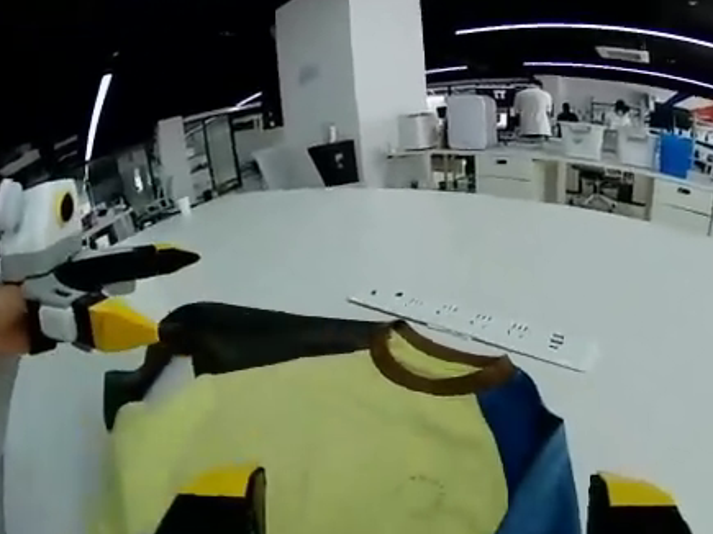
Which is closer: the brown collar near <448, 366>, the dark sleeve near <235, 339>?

The brown collar.

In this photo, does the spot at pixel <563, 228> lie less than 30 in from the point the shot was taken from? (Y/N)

Y.

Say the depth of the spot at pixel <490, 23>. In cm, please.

358.9 cm.

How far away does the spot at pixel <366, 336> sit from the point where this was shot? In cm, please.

35.4 cm.

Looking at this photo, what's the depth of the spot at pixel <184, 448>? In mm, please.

243 mm.

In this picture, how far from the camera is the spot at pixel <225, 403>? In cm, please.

29.0 cm.

